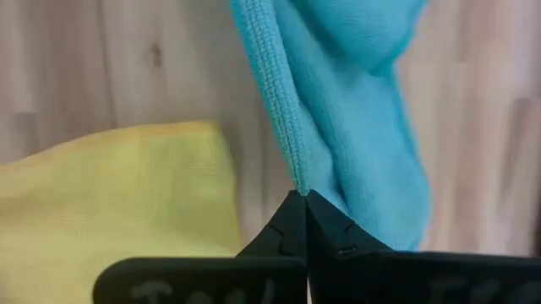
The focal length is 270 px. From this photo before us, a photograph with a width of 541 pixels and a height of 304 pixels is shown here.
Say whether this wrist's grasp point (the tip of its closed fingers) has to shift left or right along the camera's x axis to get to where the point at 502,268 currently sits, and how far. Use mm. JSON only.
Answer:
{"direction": "right", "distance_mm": 19}

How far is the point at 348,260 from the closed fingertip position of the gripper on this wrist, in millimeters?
53

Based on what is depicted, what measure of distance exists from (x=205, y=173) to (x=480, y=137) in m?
0.202

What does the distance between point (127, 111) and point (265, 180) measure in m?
0.085

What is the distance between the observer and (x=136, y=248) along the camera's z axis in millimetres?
142

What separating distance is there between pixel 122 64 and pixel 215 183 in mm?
78

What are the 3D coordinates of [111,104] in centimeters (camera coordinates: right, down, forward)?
(-8.4, -2.5, 14.1)

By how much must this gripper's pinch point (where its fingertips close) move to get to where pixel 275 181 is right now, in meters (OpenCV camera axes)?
(-0.008, -0.001, 0.060)

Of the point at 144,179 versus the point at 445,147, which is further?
the point at 445,147

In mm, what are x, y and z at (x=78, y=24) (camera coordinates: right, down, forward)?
(-95, -63, 132)

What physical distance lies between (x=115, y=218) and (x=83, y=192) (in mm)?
19

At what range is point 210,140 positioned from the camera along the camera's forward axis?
146 mm

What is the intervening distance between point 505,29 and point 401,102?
0.339ft

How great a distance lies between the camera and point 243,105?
158 millimetres

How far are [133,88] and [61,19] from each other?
44 millimetres

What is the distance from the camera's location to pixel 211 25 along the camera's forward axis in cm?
14.7

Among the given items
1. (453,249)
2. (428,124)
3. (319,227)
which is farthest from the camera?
(453,249)

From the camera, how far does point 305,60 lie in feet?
0.463

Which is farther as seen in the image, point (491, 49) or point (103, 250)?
point (491, 49)

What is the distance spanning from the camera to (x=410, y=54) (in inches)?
7.05

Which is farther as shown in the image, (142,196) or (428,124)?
(428,124)

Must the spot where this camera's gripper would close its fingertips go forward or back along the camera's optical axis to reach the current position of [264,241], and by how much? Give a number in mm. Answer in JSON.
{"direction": "back", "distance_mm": 44}

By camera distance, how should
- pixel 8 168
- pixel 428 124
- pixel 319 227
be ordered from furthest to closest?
1. pixel 428 124
2. pixel 8 168
3. pixel 319 227

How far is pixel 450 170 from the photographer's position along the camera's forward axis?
7.94 inches

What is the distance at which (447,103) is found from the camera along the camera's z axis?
19.2 cm

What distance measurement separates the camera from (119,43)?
0.138m

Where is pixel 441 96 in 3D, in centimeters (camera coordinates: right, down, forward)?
(11.8, -3.9, 19.0)
